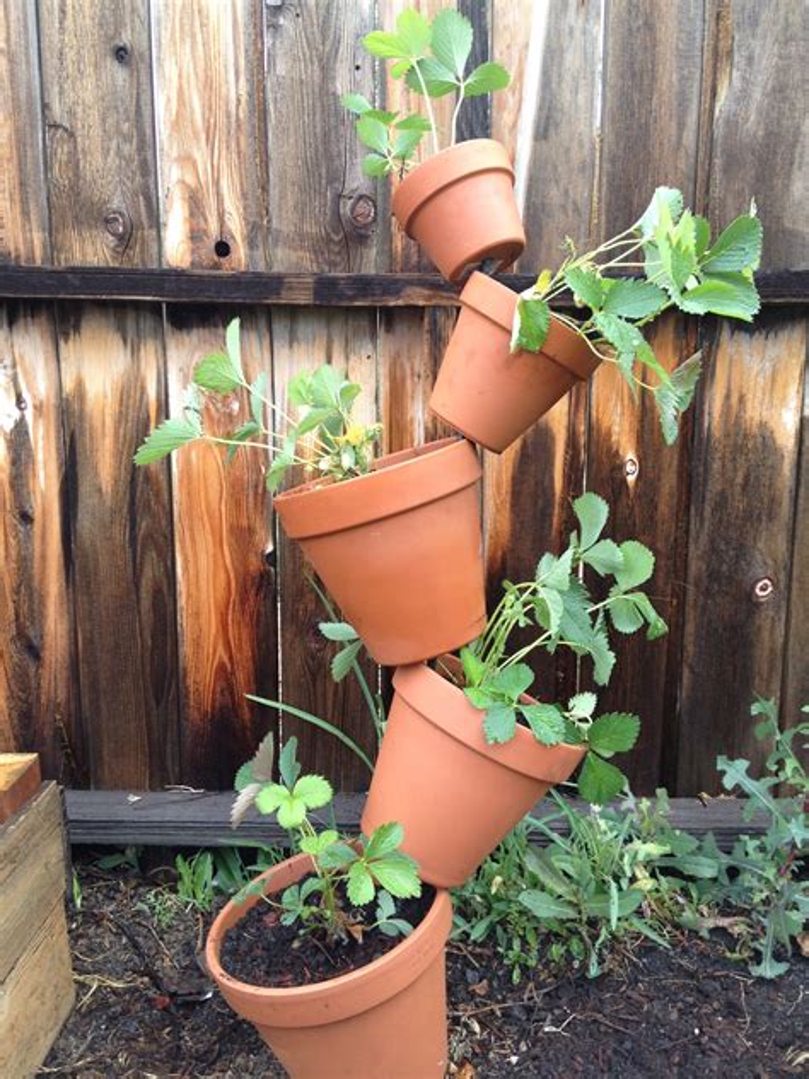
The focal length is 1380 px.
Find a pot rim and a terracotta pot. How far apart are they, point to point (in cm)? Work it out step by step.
Pot rim: pixel (337, 987), depth ~ 122.2 cm
Terracotta pot: pixel (400, 548), depth ~ 127.3 cm
Gap across the image ~ 39.3 cm
Depth gap = 127.3 - 122.2 = 5.1 cm
Distance = sqrt(gap across the image**2 + depth gap**2) = sqrt(39.3**2 + 5.1**2) = 39.6 cm
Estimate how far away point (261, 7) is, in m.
1.57
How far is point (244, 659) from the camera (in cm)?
170.1
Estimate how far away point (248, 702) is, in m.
1.72
